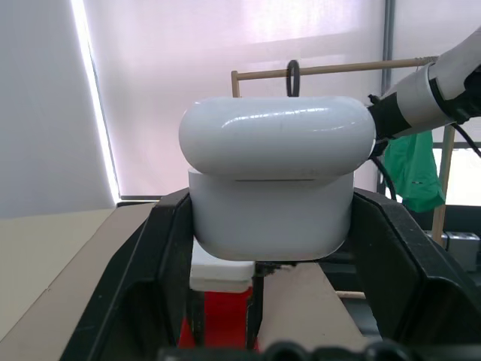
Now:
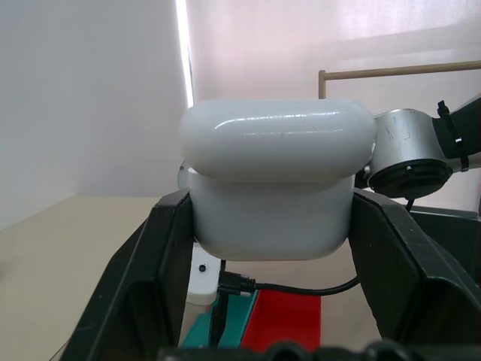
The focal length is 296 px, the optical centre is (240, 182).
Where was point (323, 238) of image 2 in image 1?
on the gripper
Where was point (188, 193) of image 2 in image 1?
on the gripper
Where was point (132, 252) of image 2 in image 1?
on the gripper
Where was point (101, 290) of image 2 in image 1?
on the gripper
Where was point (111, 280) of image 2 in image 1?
on the gripper
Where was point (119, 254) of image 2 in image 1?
on the gripper
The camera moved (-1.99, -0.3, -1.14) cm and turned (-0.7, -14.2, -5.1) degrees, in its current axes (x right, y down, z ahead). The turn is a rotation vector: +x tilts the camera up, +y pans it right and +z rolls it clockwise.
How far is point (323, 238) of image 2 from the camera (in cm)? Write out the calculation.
Match in image 1: it moves with the camera, so can't triangulate
Depth by eye ~ 8.9 cm
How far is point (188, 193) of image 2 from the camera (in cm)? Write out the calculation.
Match in image 1: it moves with the camera, so can't triangulate
Depth by eye ~ 9.4 cm
